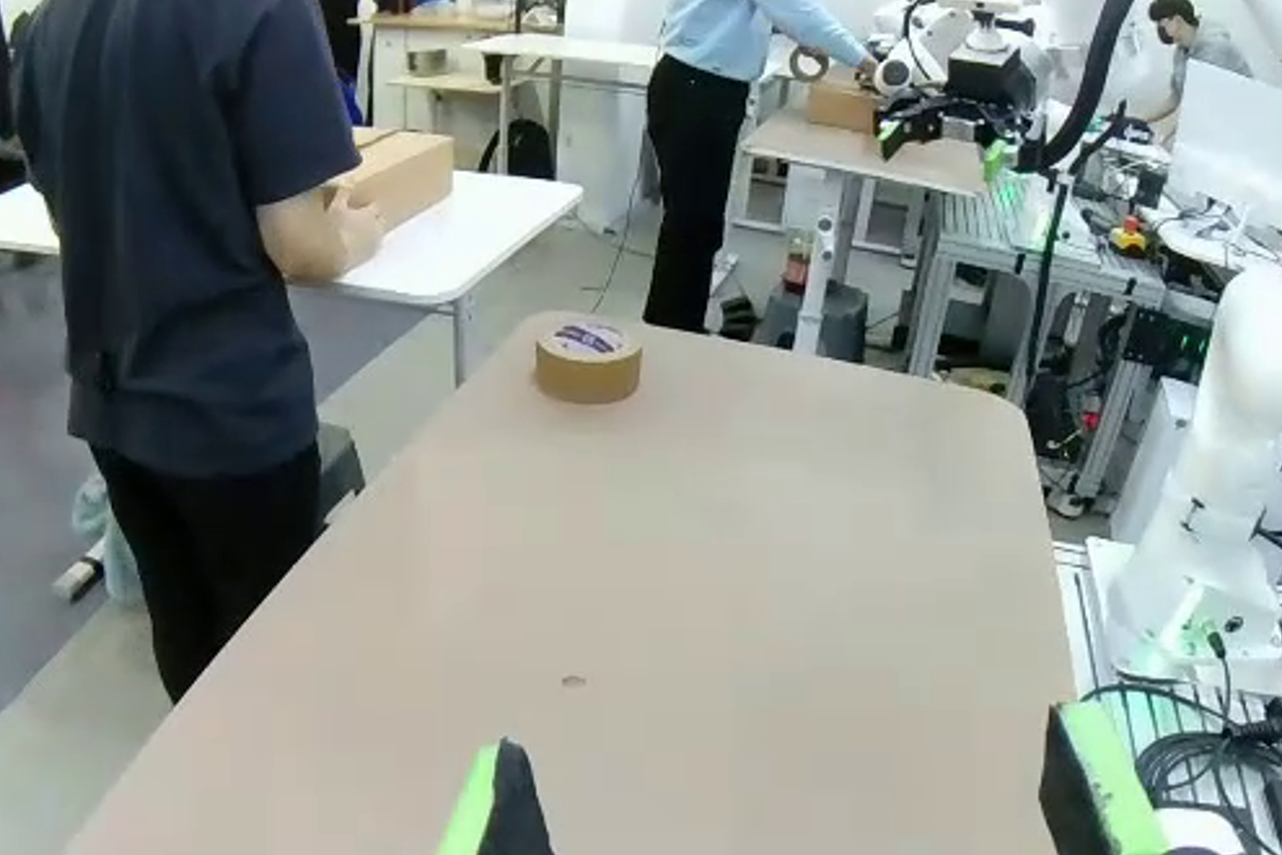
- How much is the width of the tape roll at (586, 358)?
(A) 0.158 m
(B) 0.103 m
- (B)
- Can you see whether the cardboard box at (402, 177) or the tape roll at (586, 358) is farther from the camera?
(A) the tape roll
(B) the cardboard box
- (B)
